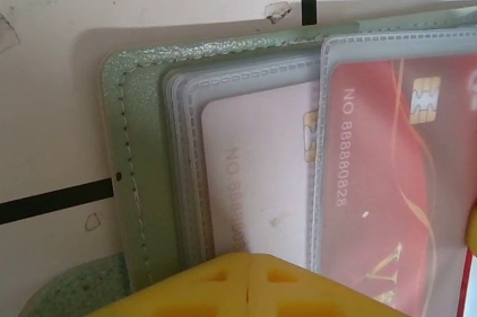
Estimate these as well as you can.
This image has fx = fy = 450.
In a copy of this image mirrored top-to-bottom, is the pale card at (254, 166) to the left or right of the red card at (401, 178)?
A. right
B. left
B
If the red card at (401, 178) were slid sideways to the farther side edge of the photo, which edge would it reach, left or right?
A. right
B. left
B
